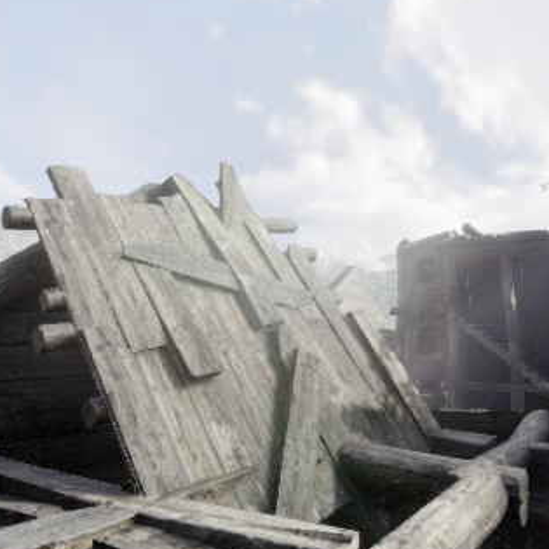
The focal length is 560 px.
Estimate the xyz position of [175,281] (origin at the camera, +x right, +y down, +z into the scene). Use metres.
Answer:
(-1.02, 0.05, 6.23)

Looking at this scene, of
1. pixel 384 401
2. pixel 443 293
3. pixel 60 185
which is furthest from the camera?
pixel 443 293

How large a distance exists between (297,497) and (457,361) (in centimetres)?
1723

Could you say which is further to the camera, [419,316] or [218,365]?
[419,316]

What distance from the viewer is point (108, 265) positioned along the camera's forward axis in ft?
19.5

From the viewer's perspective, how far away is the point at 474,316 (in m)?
22.5

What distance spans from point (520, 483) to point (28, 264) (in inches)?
206

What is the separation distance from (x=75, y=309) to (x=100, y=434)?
7.39ft

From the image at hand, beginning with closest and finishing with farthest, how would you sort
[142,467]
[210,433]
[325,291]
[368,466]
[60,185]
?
[142,467] < [210,433] < [368,466] < [60,185] < [325,291]

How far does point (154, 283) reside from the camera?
6061 mm

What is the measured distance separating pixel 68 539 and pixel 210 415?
1766mm

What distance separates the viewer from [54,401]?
22.3 feet

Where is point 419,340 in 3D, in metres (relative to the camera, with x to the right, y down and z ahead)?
(5.90, 2.62, 22.32)

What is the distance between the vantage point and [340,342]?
7.25 metres

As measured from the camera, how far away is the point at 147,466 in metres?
4.78

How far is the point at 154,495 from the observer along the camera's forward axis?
4.64 meters

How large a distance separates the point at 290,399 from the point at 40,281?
9.63ft

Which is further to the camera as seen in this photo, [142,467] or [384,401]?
[384,401]

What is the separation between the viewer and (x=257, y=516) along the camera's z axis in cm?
402

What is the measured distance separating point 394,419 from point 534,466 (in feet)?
5.34

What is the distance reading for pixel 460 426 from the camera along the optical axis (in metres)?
9.20

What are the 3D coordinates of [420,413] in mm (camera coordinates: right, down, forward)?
(1875, 1726, 7102)

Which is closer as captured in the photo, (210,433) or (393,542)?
(393,542)
